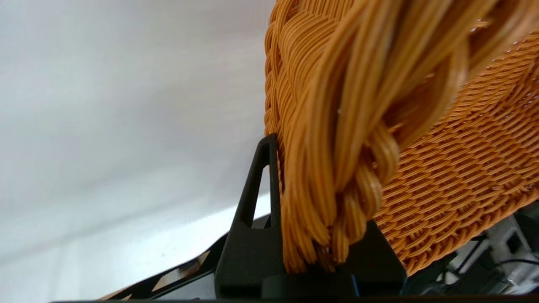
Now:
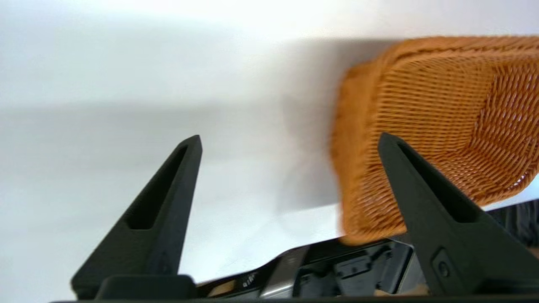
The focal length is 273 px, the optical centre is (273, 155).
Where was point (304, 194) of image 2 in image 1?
[231, 163]
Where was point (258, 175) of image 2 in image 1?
[145, 151]
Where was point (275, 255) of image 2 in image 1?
[216, 240]
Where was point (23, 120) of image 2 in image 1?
out of view
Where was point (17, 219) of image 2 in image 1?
out of view
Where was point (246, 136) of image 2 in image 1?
[93, 95]
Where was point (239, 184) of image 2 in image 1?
[118, 169]
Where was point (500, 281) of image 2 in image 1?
on the gripper
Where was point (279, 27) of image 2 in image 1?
out of view
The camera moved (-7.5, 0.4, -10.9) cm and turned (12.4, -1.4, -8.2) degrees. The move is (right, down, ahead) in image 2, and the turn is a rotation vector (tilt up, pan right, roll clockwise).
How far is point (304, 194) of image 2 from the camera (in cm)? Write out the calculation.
In image 1: (231, 163)
Lens distortion: small
Without the rotation = (231, 163) rotated by (-12.4, 1.4, 8.2) degrees = (232, 217)
Disparity in x = 232 − 304 = -72 px
Pixels from centre = 232 − 273 = -41 px
Depth = (focal length × move right − pixels from centre × move ahead) / disparity = (273 × (-7.5) − (-41) × (-10.9)) / (-72) = (-2047.5 − 446.9) / (-72) = -2494.4 / (-72) = 34.6 cm
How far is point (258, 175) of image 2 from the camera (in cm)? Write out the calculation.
In image 1: (145, 151)
Lens distortion: small
Without the rotation = (145, 151) rotated by (-12.4, 1.4, 8.2) degrees = (149, 192)
Disparity in x = 149 − 258 = -109 px
Pixels from centre = 149 − 273 = -124 px
Depth = (focal length × move right − pixels from centre × move ahead) / disparity = (273 × (-7.5) − (-124) × (-10.9)) / (-109) = (-2047.5 − 1351.6) / (-109) = -3399.1 / (-109) = 31.2 cm
